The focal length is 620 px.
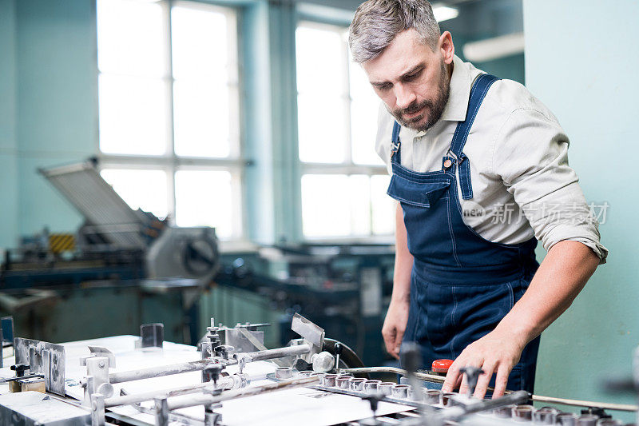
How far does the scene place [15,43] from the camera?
16.4ft

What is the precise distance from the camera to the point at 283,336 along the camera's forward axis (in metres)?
4.93

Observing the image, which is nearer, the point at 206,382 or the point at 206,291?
the point at 206,382

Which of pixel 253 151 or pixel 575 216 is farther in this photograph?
pixel 253 151

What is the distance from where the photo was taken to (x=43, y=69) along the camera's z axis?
5148mm

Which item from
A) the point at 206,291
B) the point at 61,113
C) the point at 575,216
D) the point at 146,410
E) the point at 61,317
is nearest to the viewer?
the point at 146,410

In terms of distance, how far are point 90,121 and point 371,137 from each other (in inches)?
126

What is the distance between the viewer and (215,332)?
115 cm

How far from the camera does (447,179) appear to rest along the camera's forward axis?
4.33ft

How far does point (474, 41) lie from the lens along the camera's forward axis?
137 inches

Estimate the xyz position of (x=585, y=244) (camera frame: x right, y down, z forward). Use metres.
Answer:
(0.46, 0.05, 1.08)

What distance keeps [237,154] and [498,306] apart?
17.5 ft

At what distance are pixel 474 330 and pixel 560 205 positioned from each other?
350mm

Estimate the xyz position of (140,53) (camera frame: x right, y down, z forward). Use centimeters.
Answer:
(-165, -148, 574)

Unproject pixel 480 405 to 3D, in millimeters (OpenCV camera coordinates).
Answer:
(198, 236, 762)

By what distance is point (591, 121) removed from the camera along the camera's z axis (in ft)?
5.22

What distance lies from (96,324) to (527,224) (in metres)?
3.10

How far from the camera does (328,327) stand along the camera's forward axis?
4.59 meters

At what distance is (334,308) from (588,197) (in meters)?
3.13

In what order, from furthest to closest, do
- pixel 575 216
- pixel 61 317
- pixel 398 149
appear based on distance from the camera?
pixel 61 317 > pixel 398 149 > pixel 575 216

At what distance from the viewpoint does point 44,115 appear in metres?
5.15

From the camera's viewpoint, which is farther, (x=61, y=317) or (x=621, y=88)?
(x=61, y=317)

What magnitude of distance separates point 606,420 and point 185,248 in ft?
11.8
